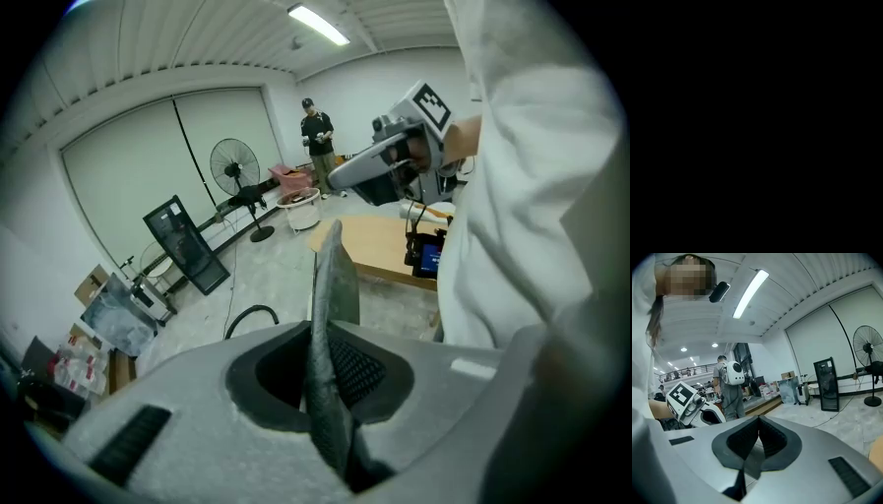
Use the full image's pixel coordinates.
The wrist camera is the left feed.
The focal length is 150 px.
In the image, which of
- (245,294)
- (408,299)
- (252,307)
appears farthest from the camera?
(245,294)

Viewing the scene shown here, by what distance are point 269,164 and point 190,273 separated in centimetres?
270.4

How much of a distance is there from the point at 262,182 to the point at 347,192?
6.008ft

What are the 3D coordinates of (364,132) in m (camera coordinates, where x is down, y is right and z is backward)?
(-2.598, 1.123, -2.794)

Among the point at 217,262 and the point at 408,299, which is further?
the point at 217,262

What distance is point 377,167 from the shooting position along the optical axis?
15.0cm

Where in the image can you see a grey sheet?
(330, 276)

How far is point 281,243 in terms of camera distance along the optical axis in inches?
79.44

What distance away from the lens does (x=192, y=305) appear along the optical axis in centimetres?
141.3

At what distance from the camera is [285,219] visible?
2.62 m

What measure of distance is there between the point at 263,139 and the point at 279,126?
18.36 inches

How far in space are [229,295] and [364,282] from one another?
138.1 cm

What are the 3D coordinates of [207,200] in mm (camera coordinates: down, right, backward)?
(-809, -1832, -2160)

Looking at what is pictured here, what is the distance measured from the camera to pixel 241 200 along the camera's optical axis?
2603 mm

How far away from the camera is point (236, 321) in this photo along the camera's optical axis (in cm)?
113.3

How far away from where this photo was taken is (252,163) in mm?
1814

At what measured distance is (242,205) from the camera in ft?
8.60

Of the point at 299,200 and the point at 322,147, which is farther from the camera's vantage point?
the point at 322,147
